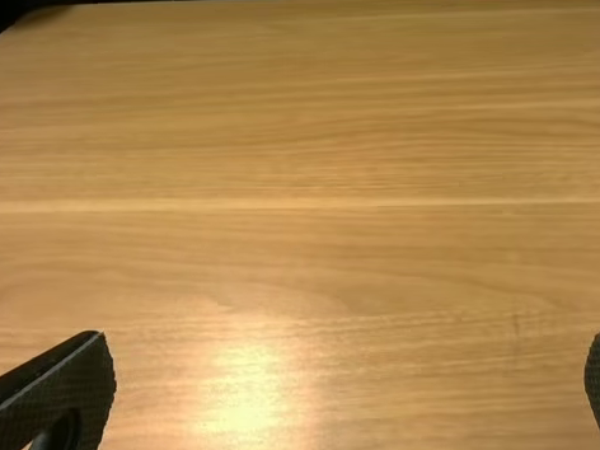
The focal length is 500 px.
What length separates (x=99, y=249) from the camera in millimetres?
308

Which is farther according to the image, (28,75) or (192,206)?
(28,75)

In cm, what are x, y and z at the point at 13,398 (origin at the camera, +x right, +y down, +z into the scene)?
(-3.7, 2.2, 6.9)

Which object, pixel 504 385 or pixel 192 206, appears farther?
pixel 192 206

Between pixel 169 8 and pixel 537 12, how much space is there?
0.41 metres

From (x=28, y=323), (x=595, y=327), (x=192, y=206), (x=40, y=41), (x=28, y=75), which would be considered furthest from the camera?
(x=40, y=41)

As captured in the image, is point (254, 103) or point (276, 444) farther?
point (254, 103)

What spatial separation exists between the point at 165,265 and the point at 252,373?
89 mm

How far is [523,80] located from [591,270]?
20.1cm

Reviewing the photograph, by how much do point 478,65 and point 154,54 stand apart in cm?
31.0

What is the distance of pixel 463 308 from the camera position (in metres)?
0.25

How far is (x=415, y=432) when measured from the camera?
0.688 feet

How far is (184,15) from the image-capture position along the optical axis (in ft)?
1.82

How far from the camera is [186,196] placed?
1.097 feet

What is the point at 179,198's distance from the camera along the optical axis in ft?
1.09

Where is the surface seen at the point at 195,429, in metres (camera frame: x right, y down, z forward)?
(-0.045, 0.088, 0.224)

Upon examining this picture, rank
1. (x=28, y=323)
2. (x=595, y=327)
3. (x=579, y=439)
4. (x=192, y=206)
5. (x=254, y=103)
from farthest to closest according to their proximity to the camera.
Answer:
(x=254, y=103) > (x=192, y=206) > (x=28, y=323) > (x=595, y=327) > (x=579, y=439)

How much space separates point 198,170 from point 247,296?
0.12 metres

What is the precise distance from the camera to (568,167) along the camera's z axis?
312 millimetres

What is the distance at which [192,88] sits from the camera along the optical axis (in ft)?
1.43

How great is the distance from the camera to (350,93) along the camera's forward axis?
40.4 centimetres

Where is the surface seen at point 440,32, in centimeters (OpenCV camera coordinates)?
(13.8, -19.0, 46.9)

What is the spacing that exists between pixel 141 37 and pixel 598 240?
0.47m
